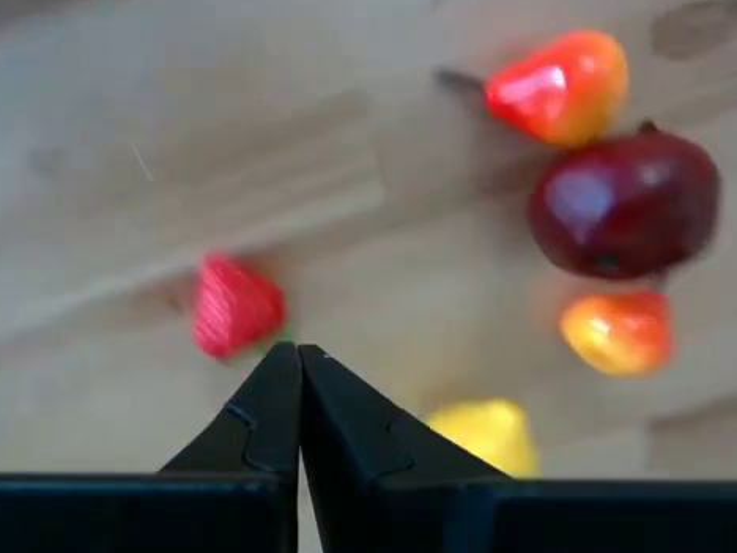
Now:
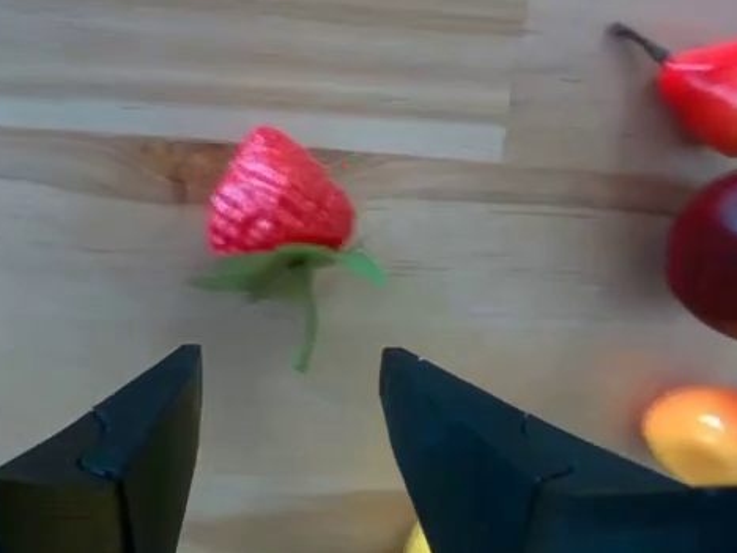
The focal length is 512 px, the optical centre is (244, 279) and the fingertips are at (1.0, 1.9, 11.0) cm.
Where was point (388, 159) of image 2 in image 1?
[303, 236]
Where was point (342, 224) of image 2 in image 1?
[277, 309]
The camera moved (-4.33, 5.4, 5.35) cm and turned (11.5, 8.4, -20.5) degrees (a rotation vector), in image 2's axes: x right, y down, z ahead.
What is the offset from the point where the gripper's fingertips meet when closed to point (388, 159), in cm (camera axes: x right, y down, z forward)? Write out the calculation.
Match in image 1: (303, 236)
Lens distortion: small
With the camera's turn undone = (303, 236) rotated by (-11.5, -8.4, 20.5) degrees = (222, 347)
Shift in y = 347 - 159 = 188 px
Pixels from centre = 347 - 279 = 68 px
Depth = (focal length * move down - pixels from centre * move ahead) / shift = (512 * 5.4 - 68 * 5.35) / 188 = (2764.8 - 363.8) / 188 = 2401 / 188 = 12.8 cm
Right of the camera = (x - centre x) * depth / focal length = (388 - 244) * 12.8 / 512 = 3.6 cm
Down from the camera = (y - centre y) * depth / focal length = (159 - 279) * 12.8 / 512 = -3.0 cm
From the fingertips = (right, down, depth) - fingertips = (3.6, -3.0, 12.8) - (1.0, 1.9, 11.0) = (2.6, -4.9, 1.8) cm
Is that point where the fingertips would close? no
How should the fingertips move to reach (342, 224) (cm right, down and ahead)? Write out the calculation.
Match in image 1: (277, 309)
Lens distortion: small
With the camera's turn undone = (277, 309) rotated by (-11.5, -8.4, 20.5) degrees = (171, 410)
Shift in y = 410 - 224 = 186 px
Pixels from centre = 410 - 279 = 131 px
Depth = (focal length * move down - pixels from centre * move ahead) / shift = (512 * 5.4 - 131 * 5.35) / 186 = (2764.8 - 700.85) / 186 = 2063.95 / 186 = 11.1 cm
Right of the camera = (x - centre x) * depth / focal length = (342 - 244) * 11.1 / 512 = 2.1 cm
Down from the camera = (y - centre y) * depth / focal length = (224 - 279) * 11.1 / 512 = -1.2 cm
From the fingertips = (right, down, depth) - fingertips = (2.1, -1.2, 11.1) - (1.0, 1.9, 11.0) = (1.1, -3.1, 0.1) cm
Is that point where the fingertips would close? no
